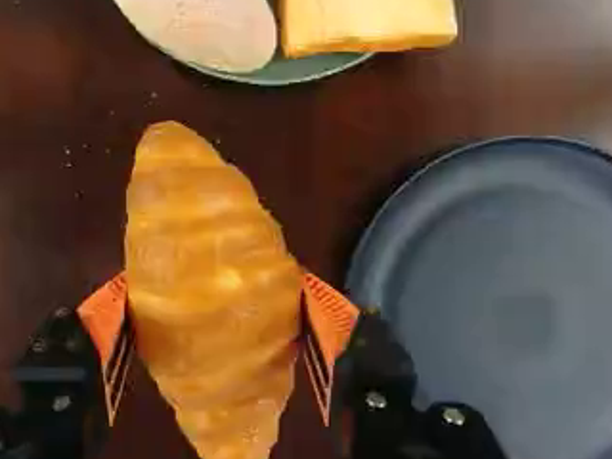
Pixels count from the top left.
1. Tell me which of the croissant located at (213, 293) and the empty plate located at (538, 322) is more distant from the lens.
The empty plate, I'd say.
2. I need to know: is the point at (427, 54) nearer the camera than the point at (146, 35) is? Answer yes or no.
No.
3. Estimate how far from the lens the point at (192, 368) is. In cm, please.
The camera is 15.5 centimeters from the point at (192, 368).
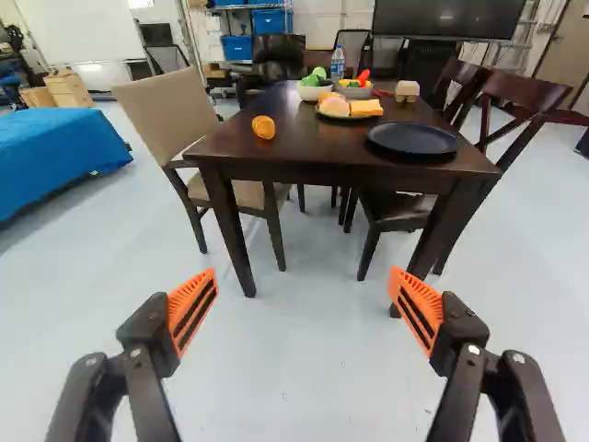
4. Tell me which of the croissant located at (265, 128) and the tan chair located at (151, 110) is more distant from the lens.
The tan chair, I'd say.
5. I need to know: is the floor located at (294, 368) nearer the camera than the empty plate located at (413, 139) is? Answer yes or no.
No.
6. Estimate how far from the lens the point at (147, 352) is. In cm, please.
The camera is 10.4 centimeters from the point at (147, 352).
